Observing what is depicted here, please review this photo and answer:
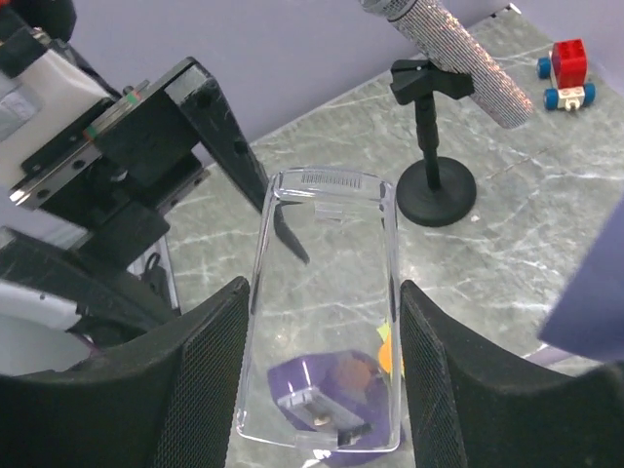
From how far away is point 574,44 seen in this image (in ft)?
1.79

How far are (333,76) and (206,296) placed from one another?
434 millimetres

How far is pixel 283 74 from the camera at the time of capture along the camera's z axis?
0.71 m

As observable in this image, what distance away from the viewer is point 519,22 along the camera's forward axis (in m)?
0.69

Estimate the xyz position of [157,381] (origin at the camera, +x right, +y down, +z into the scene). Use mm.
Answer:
(-26, 25, 74)

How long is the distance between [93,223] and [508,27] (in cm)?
72.5

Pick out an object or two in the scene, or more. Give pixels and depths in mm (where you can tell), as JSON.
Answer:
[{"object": "clear plastic cover", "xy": [323, 302]}, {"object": "small red wheeled block", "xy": [566, 68], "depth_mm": 542}, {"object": "silver microphone", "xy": [455, 49], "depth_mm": 356}]

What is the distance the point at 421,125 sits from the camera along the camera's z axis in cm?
45.9

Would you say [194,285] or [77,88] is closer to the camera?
[77,88]

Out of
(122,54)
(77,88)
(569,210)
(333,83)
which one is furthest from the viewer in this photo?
(333,83)

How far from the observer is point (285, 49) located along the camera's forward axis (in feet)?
2.22

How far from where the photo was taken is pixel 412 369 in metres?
0.11

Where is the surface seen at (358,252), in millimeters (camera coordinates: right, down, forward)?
(15, 6, 139)

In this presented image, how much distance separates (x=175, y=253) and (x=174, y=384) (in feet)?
2.12

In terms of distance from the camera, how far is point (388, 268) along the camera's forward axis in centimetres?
14.0

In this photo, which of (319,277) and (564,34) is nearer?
(319,277)

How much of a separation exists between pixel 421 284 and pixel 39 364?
0.58m

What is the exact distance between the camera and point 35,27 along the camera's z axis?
20.6cm
